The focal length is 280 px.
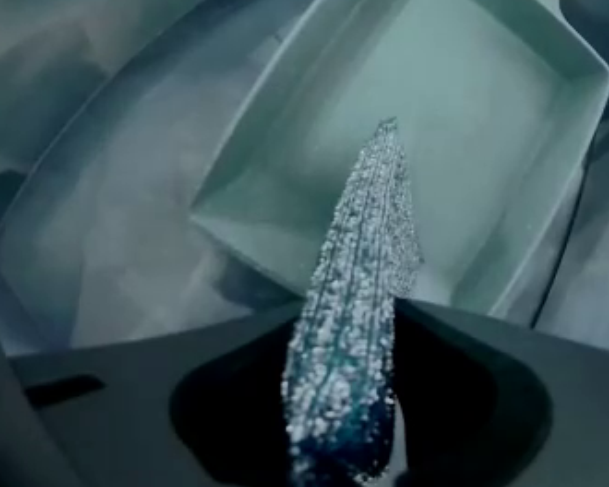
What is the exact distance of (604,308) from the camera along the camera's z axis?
11.0 centimetres

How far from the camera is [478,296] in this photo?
13.9cm

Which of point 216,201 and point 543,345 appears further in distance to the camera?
point 216,201

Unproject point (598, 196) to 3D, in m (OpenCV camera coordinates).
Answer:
(0.227, -0.021, 0.141)

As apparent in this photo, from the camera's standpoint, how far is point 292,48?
10.3 cm

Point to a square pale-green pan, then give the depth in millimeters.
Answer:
(412, 71), 123 millimeters

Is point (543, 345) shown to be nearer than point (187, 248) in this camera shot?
Yes

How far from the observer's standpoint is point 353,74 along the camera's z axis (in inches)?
5.10

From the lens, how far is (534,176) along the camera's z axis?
12.3cm

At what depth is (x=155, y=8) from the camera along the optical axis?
0.436 ft

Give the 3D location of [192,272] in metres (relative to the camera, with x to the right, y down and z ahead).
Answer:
(-0.061, 0.017, 0.158)

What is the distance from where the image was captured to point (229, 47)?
0.507ft

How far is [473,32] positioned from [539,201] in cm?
10.8

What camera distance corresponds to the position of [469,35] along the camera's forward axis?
109mm

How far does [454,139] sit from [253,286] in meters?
0.139

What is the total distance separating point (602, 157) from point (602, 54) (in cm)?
9.3

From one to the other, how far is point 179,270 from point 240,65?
12.8 centimetres

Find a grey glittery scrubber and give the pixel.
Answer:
(358, 259)

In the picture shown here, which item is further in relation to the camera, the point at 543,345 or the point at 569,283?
the point at 569,283
